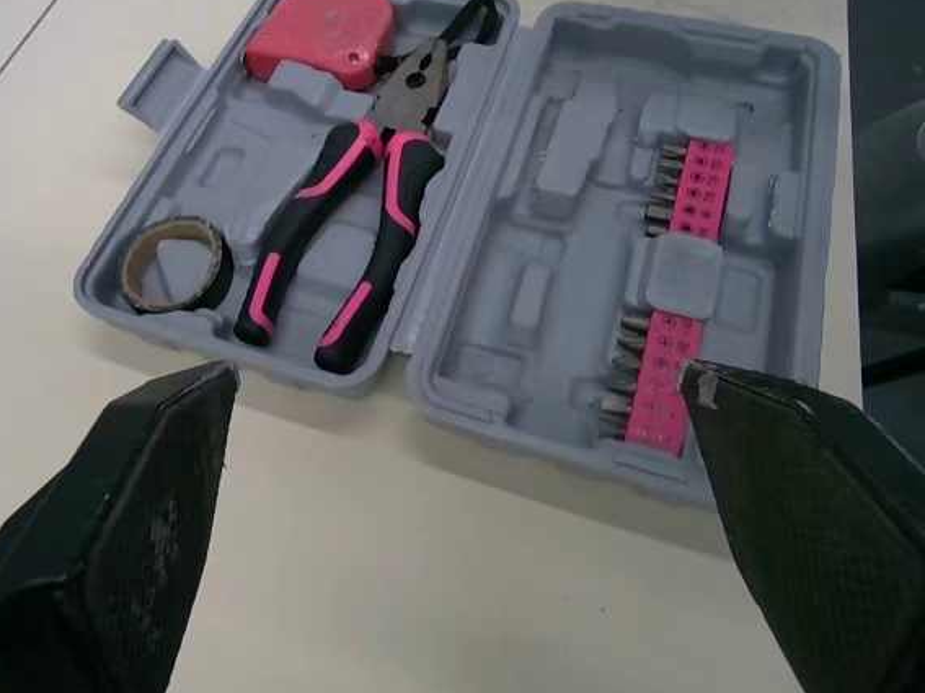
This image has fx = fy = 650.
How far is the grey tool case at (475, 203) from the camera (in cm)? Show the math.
Real span: about 25.5 cm
Edge pixels: (143, 121), (822, 289)
Span in the image = sqrt((822 - 143)^2 + (289 - 121)^2) = 699 px
Distance from the camera = focal length * real span / span in the image = 650 * 25.5 / 699 = 23.7 cm
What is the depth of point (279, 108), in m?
0.272
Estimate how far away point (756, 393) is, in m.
0.081
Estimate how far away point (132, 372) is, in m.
0.229
